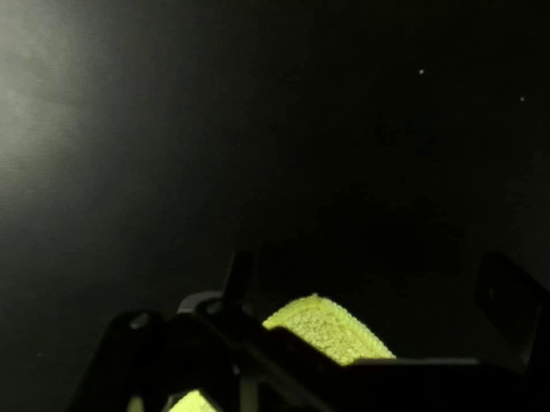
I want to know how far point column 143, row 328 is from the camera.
Along the camera's viewing axis, point column 143, row 328 is 10 cm out.

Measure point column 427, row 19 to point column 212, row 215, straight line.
Going straight from point column 427, row 19 to point column 212, row 215 covers 11 cm.

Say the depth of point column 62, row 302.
Point column 62, row 302 has a depth from the camera of 18 cm.

